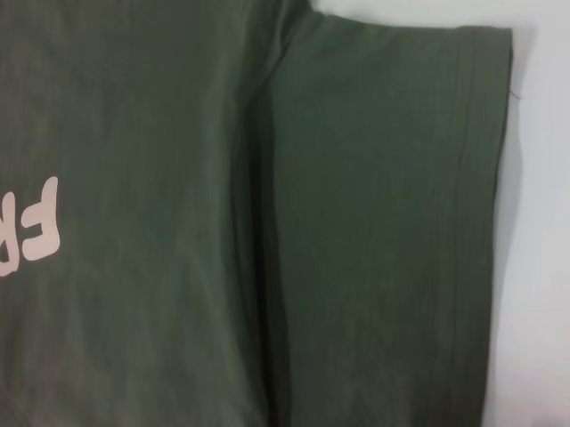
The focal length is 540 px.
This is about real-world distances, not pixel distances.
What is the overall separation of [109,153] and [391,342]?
0.189m

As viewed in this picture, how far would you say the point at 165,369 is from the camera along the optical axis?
263mm

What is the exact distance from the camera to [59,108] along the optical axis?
33.4cm

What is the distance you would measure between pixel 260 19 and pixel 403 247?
0.443 ft

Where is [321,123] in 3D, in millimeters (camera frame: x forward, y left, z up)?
(244, -14, 42)

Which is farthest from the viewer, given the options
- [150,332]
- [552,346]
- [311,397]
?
[150,332]

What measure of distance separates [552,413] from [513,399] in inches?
0.52

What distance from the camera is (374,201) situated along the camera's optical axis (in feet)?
0.748

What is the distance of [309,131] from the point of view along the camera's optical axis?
0.246 metres

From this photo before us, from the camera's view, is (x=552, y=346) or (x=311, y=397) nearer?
(x=552, y=346)

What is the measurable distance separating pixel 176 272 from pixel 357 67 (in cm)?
13.1

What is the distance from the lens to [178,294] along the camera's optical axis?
265 millimetres

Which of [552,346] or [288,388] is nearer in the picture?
[552,346]

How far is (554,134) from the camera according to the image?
0.666 ft

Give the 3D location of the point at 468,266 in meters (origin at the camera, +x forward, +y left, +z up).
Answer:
(0.208, -0.069, -0.019)

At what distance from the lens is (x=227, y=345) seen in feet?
0.807

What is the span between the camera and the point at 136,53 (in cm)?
30.8

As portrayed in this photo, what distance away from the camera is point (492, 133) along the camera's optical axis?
0.688 ft

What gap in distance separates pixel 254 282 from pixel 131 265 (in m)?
0.077

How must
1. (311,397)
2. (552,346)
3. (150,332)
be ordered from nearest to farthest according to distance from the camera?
1. (552,346)
2. (311,397)
3. (150,332)

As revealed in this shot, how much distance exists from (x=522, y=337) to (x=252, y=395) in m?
0.113

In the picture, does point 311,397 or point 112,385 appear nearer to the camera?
point 311,397

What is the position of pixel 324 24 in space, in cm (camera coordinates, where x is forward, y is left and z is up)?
(25.0, -1.6, 8.8)
